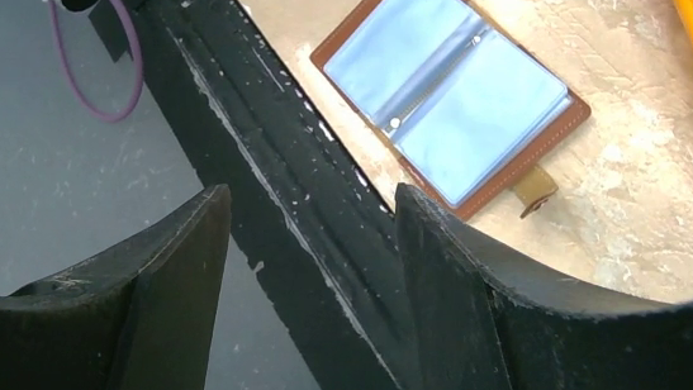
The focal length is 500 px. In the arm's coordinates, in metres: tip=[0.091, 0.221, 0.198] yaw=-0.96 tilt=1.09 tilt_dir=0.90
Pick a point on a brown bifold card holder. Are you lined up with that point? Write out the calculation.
Brown bifold card holder: at (469, 109)
Going straight down, the gripper lands at: (451, 200)
Offset right in the picture ≈ 0.015 m
Offset up in the picture ≈ 0.055 m
Picture right, in the arm's axes = (cos(yaw), sin(yaw)) = (cos(-0.96), sin(-0.96)) = (0.574, -0.819)
Picture up, in the arm's axes = (-sin(yaw), cos(yaw)) = (0.819, 0.574)
Move = offset right × picture right + offset up × picture up = 0.015 × (0.574, -0.819) + 0.055 × (0.819, 0.574) = (0.054, 0.019) m
Goal = tip + move = (0.091, 0.221) + (0.054, 0.019) = (0.145, 0.240) m
Distance to move = √(0.054² + 0.019²) = 0.057 m
Lined up (within 0.02 m)? 0.057 ≥ 0.02, so no
